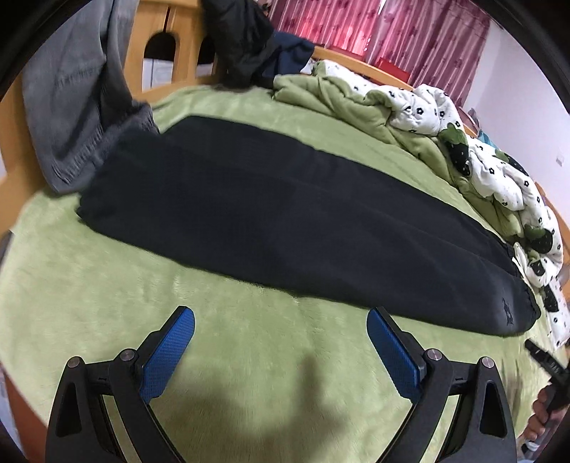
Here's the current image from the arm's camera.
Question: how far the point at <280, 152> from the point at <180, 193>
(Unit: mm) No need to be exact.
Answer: about 190 millimeters

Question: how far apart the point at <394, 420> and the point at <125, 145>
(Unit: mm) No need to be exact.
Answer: about 409 millimeters

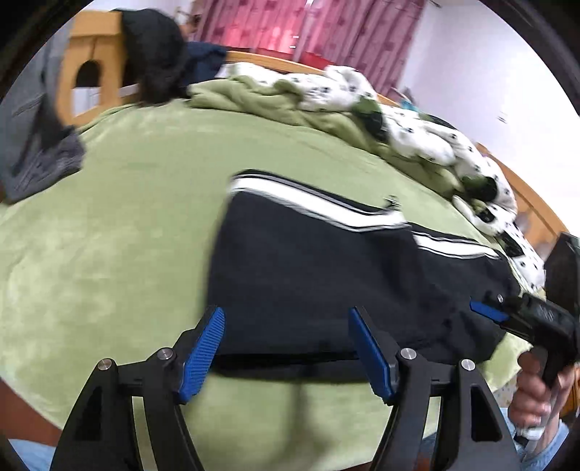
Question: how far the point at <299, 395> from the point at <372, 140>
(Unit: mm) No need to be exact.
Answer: about 862 millimeters

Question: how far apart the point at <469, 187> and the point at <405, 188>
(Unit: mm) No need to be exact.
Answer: about 415 millimeters

